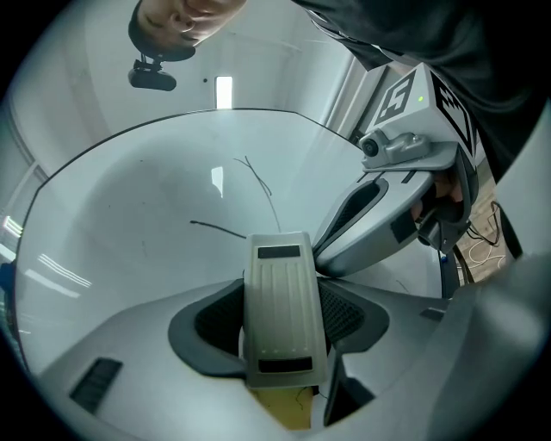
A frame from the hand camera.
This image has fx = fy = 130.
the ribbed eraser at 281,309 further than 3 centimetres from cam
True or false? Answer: true
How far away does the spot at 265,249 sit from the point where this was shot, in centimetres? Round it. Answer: 9 centimetres
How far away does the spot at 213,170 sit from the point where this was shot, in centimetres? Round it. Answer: 17 centimetres
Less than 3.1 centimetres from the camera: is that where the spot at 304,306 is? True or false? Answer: false
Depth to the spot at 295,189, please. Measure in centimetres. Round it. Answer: 20 centimetres
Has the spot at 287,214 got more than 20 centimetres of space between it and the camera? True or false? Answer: false
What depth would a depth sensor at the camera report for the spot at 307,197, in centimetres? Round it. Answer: 20 centimetres
